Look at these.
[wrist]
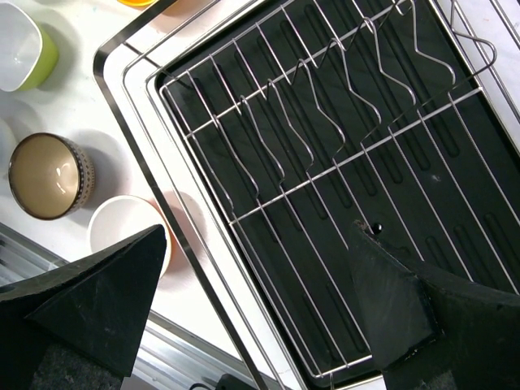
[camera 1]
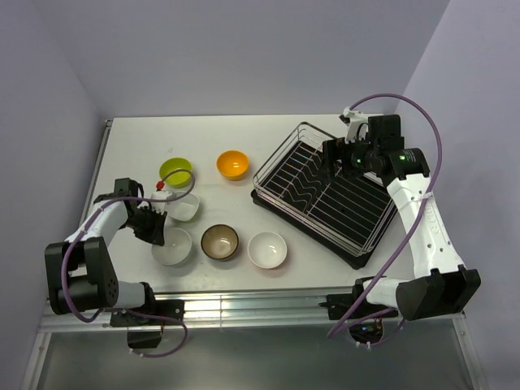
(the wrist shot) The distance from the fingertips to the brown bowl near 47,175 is 0.43 metres.
